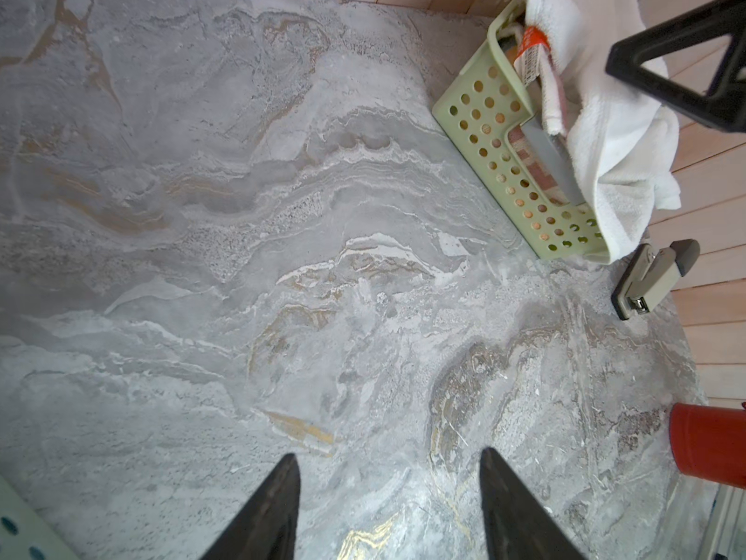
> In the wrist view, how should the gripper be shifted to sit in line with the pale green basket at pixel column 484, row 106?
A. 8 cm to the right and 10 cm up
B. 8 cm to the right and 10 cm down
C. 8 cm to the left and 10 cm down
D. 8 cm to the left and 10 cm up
A
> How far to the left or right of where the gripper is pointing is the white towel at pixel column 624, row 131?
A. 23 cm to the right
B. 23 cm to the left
A
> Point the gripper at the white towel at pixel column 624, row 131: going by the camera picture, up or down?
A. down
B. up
B
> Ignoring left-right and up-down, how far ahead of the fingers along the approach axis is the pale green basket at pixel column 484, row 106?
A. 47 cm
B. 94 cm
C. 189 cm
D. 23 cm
D
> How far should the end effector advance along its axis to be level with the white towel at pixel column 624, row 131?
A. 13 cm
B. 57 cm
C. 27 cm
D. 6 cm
C
